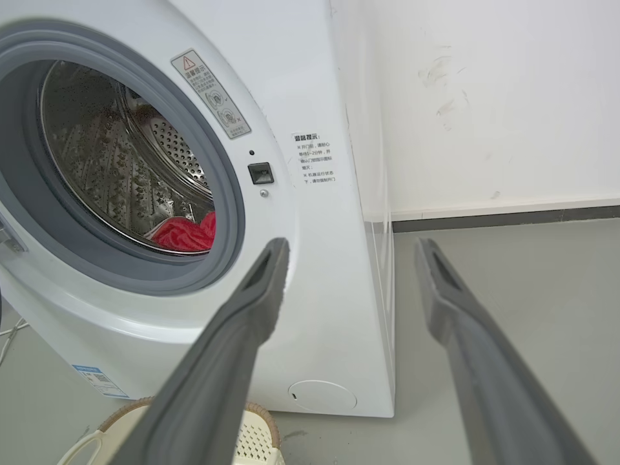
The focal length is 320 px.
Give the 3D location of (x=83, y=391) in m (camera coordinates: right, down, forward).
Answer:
(-0.524, 0.368, 0.777)

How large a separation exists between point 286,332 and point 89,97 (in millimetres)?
572

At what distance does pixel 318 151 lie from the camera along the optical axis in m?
0.283

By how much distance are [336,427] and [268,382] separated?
0.157m

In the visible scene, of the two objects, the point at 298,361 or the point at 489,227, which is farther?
the point at 489,227

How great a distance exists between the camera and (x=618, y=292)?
2.024ft

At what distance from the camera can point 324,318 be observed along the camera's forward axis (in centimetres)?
41.1

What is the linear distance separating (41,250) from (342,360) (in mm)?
463

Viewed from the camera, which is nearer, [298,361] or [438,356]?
[298,361]

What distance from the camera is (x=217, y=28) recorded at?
9.64 inches

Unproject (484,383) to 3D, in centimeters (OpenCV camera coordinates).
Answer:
(3.7, 3.2, 6.3)

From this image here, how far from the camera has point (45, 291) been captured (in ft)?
1.714

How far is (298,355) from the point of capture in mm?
469

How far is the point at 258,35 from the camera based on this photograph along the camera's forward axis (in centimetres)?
24.1

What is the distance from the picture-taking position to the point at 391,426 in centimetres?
53.8

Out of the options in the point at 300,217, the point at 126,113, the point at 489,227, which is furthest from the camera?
the point at 489,227

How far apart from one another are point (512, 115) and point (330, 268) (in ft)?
2.261

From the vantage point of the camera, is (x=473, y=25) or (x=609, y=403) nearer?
(x=609, y=403)

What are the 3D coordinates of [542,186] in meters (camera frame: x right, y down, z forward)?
(0.644, -0.127, 0.809)

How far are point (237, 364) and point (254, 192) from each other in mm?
288

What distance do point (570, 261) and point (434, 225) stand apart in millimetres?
372

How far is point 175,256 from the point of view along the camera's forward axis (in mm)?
546

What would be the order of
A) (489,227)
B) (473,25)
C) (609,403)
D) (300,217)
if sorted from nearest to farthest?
(300,217) → (609,403) → (473,25) → (489,227)
